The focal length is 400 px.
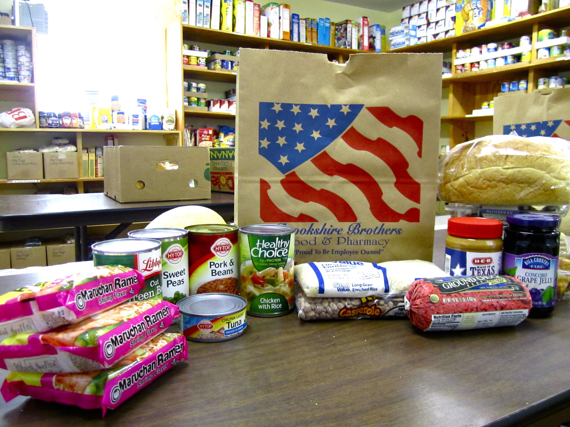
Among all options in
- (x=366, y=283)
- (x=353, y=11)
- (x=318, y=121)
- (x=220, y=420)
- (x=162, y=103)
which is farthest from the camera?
(x=353, y=11)

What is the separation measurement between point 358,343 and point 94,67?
4.35 metres

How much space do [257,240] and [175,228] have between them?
0.16 m

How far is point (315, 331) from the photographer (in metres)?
0.63

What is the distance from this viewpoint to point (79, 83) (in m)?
4.01

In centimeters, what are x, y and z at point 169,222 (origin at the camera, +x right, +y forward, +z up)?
(-24, 83, -2)

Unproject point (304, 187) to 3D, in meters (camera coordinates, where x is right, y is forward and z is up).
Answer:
(0.04, 0.80, 0.05)

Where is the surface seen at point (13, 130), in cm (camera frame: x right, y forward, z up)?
(-235, 351, 72)

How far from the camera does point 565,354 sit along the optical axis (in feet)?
1.85

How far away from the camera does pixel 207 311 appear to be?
2.02 ft

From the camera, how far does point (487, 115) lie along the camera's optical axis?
4.24 m

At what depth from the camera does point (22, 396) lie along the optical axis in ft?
1.50

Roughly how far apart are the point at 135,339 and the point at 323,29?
15.9 feet

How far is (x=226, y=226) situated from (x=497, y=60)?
424 cm

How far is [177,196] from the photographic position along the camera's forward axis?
6.80 feet

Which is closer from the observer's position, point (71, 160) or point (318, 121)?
point (318, 121)

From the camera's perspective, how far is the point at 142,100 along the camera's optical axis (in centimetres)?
409

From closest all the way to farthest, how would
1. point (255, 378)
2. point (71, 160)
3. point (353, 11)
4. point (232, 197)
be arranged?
point (255, 378), point (232, 197), point (71, 160), point (353, 11)

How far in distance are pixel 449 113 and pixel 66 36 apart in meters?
4.14

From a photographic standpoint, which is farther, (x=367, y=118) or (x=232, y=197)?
(x=232, y=197)

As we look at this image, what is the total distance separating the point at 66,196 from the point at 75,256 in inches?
49.2

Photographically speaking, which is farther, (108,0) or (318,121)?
(108,0)

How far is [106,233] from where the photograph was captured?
3.92 metres
